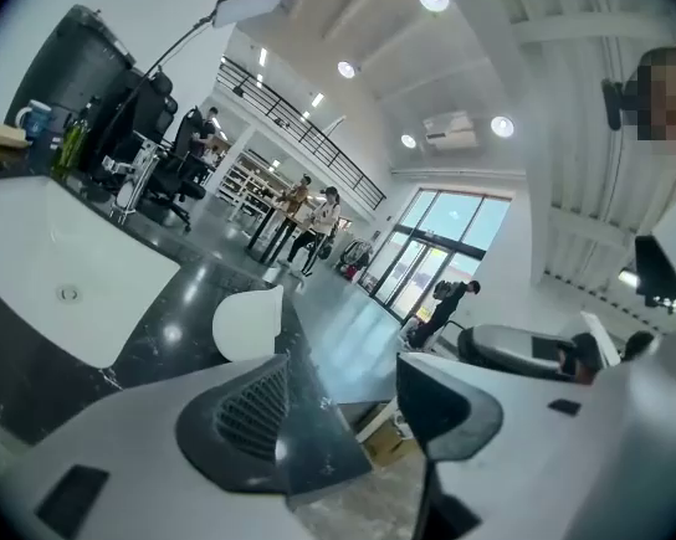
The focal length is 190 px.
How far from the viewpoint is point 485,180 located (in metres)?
3.88

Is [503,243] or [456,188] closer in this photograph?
[503,243]

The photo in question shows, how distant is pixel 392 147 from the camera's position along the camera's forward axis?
224.50 inches

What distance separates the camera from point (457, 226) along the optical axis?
14.877ft

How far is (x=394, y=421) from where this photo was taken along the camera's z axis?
3.527 feet

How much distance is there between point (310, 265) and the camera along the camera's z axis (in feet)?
9.77

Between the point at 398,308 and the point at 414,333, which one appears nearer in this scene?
the point at 414,333

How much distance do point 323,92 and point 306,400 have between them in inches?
261.73

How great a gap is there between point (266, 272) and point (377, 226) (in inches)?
194.81

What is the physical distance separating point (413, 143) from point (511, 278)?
480.9 centimetres

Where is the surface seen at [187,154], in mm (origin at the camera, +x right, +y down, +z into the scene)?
(-1673, -1246, 1531)

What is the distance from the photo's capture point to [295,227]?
287.4 cm

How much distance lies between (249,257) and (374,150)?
558.4 cm

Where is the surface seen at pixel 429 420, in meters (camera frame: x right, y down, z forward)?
(0.037, 0.064, 0.062)

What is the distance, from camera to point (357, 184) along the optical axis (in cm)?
593.5

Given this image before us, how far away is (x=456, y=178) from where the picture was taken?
4.54 metres

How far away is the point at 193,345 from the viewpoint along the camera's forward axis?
21.0 centimetres

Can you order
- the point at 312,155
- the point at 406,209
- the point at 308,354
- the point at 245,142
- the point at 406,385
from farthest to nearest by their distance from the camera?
the point at 406,209
the point at 312,155
the point at 245,142
the point at 308,354
the point at 406,385

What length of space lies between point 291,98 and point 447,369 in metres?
6.58

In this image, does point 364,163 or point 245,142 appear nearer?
point 245,142

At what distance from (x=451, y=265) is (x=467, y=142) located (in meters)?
3.36

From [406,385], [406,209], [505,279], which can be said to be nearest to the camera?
[406,385]

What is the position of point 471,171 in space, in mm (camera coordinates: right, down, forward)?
(3561, -2609, 3960)
